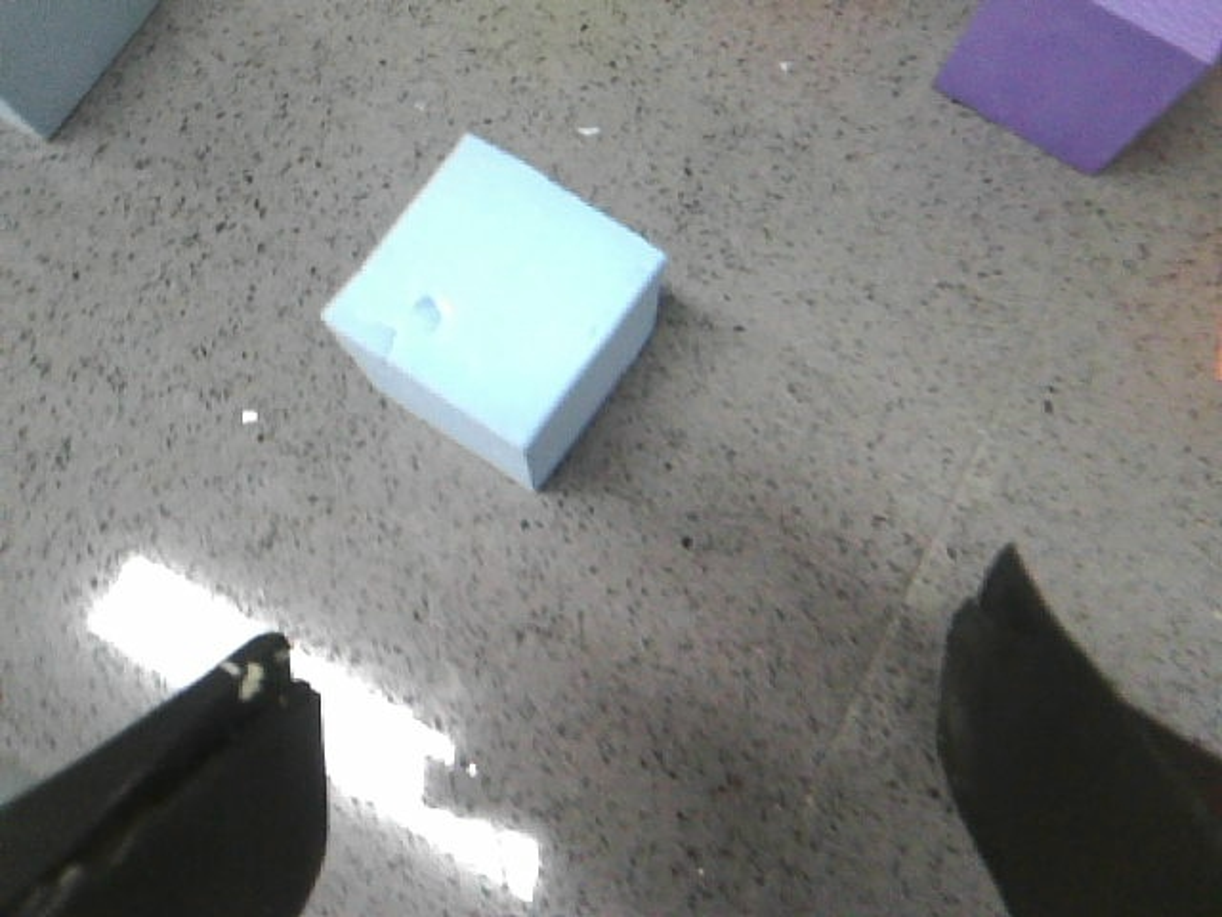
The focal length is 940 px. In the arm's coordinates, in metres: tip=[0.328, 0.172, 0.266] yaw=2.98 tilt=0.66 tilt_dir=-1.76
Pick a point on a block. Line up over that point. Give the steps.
Block: pixel (1075, 75)
Spot straight below the gripper: (617, 716)
Error right in the picture ≈ 0.135 m
Error up in the picture ≈ 0.174 m
Picture right, in the arm's axes = (cos(yaw), sin(yaw)) = (cos(2.98), sin(2.98)) = (-0.987, 0.161)
Picture up, in the arm's axes = (-sin(yaw), cos(yaw)) = (-0.161, -0.987)
Move = error right × picture right + error up × picture up = 0.135 × (-0.987, 0.161) + 0.174 × (-0.161, -0.987) = (-0.161, -0.150) m
New position = tip + move = (0.328, 0.172) + (-0.161, -0.150) = (0.167, 0.022) m
Length of the move = √((-0.161)² + (-0.150)²) = 0.220 m
Already lined up (within 0.02 m)? 0.220 ≥ 0.02, so no
